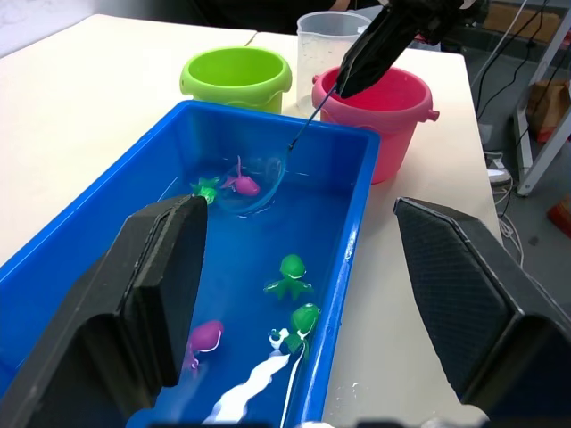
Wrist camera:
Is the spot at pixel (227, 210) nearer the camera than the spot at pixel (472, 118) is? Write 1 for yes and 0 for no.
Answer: 1
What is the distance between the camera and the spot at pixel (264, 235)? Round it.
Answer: 30 cm
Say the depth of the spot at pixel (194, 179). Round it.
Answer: 36 cm
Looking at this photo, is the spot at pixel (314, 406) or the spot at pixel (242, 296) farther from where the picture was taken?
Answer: The spot at pixel (242, 296)
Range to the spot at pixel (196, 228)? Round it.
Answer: 8 cm
